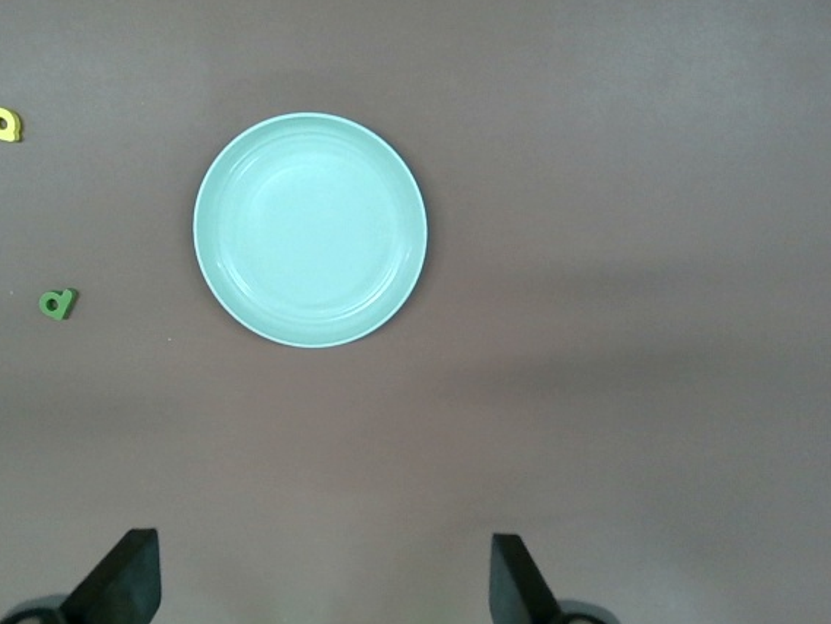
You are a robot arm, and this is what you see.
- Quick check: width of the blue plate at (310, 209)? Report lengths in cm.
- 19.6 cm
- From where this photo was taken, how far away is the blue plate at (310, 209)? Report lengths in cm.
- 49.5 cm
